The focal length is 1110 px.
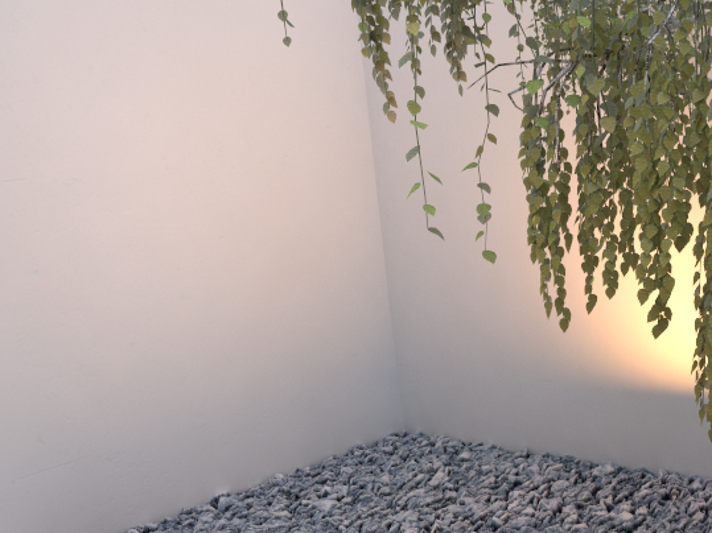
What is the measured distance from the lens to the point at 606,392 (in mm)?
3789

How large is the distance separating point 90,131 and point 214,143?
1.33 feet

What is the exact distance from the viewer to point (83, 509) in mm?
3940

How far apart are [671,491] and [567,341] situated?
0.69 meters

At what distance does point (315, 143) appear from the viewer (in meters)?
4.40

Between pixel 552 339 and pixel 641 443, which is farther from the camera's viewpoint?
pixel 552 339

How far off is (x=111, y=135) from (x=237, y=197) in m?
0.46

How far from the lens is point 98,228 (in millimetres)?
3942

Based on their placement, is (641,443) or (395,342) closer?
(641,443)

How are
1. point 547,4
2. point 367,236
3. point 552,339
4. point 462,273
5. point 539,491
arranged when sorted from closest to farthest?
1. point 547,4
2. point 539,491
3. point 552,339
4. point 462,273
5. point 367,236

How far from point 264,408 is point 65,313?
0.78 m

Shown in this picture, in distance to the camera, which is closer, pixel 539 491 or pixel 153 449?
pixel 539 491

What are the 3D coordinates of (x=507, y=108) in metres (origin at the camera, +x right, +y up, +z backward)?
(0.50, 0.55, -3.95)

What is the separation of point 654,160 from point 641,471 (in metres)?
2.38

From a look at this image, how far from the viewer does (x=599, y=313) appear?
376 cm

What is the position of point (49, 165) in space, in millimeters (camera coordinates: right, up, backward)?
(-873, 302, -3850)

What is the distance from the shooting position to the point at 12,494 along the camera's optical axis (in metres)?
3.82

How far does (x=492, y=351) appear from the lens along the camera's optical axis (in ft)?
13.8

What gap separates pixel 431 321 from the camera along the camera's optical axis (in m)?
4.45

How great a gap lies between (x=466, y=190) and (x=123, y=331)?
1.20 meters

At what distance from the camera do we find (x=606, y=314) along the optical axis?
373 cm

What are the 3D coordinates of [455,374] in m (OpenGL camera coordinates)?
(0.37, -0.41, -4.39)

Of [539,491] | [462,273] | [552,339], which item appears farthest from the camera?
[462,273]
